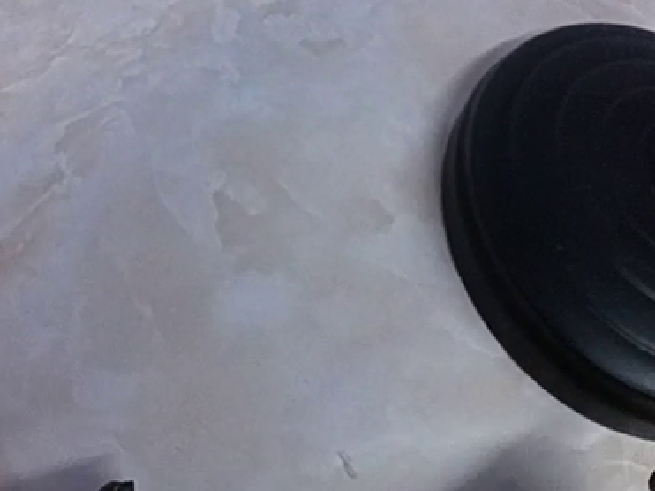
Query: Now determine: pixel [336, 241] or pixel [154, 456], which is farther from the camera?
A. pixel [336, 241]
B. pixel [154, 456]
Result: A
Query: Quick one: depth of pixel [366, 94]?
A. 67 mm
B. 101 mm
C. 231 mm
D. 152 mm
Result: D
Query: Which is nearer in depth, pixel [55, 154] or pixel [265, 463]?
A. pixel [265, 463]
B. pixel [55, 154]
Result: A
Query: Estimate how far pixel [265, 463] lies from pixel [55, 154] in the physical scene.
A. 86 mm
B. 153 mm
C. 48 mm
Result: A
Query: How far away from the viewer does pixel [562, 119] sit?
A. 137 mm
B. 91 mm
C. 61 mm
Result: A
